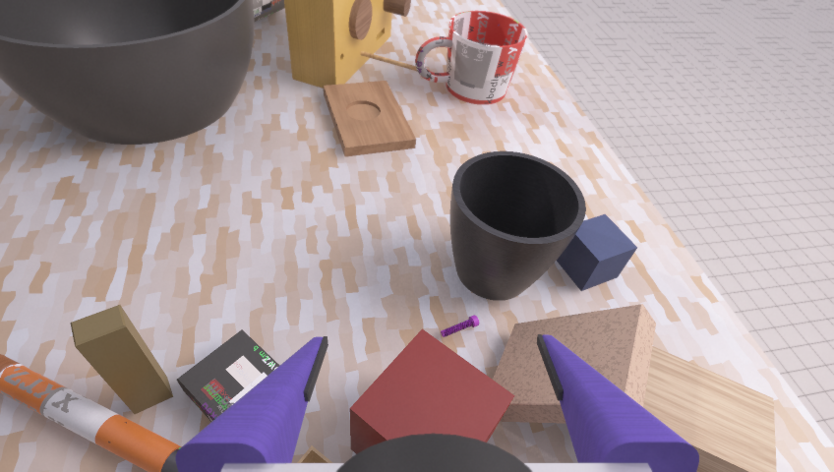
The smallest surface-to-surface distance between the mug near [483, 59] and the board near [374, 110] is 3.3 centimetres.
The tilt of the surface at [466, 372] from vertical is 90°.
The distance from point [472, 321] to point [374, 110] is 25.3 centimetres.
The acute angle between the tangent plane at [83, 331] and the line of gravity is 90°.
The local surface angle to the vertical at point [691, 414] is 90°.
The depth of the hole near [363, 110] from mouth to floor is 0.4 centimetres.
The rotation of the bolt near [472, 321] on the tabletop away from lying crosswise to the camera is 27°.
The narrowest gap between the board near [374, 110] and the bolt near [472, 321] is 19.0 centimetres.
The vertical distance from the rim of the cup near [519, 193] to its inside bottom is 7.8 centimetres.
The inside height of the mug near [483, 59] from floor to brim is 6.6 centimetres.
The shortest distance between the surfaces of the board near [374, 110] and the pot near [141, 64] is 7.3 centimetres.
